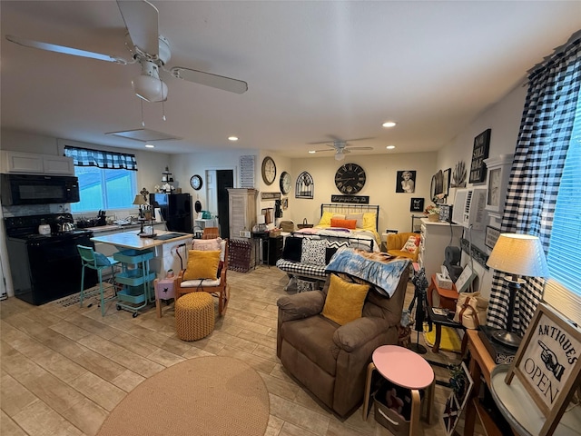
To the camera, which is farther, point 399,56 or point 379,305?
point 379,305

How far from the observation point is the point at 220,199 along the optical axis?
590 cm

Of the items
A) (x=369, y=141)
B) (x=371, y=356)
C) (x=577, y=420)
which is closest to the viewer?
(x=577, y=420)

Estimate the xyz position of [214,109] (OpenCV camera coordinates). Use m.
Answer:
(-0.80, -1.15, 2.52)

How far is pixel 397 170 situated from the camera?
18.8 ft

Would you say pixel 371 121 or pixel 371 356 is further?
pixel 371 121

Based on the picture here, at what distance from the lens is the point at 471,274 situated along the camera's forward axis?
2352 millimetres

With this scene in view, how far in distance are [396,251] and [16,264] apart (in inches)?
241

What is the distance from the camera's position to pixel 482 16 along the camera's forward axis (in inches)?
43.7

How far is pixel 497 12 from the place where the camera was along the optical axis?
3.54 feet

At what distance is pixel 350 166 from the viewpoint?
6.14m

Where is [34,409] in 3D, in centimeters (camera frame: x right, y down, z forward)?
(-193, 144, 180)

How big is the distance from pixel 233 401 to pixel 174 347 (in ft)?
3.24

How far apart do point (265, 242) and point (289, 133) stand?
244cm

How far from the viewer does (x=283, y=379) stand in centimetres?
212

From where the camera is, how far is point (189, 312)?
2.53 meters

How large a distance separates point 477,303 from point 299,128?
8.94ft

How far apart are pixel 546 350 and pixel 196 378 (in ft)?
7.77

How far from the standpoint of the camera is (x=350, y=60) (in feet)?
4.97

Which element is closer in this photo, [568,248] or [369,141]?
[568,248]

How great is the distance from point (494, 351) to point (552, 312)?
18.4 inches

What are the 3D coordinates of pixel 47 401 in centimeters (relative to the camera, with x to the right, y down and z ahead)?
(-189, 143, 186)

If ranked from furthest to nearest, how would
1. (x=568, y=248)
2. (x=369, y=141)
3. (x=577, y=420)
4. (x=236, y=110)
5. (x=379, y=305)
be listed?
1. (x=369, y=141)
2. (x=236, y=110)
3. (x=379, y=305)
4. (x=568, y=248)
5. (x=577, y=420)
